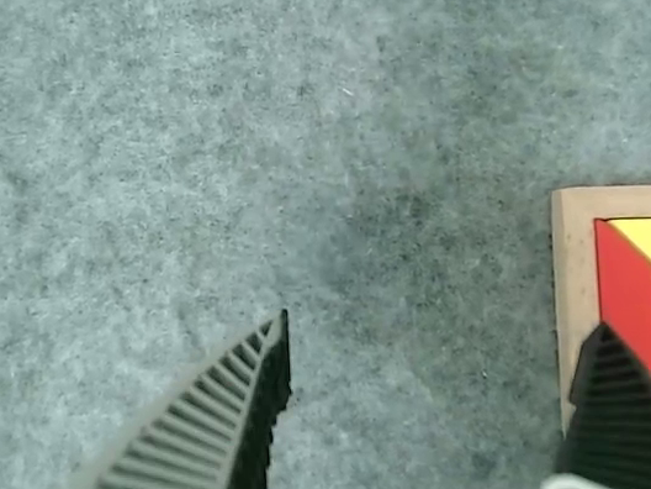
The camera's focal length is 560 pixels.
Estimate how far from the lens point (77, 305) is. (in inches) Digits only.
6.6

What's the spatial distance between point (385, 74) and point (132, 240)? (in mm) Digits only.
91

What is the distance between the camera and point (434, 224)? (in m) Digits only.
0.168

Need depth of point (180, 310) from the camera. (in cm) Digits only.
16.8

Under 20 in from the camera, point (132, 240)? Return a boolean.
True

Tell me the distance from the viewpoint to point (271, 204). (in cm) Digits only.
16.9

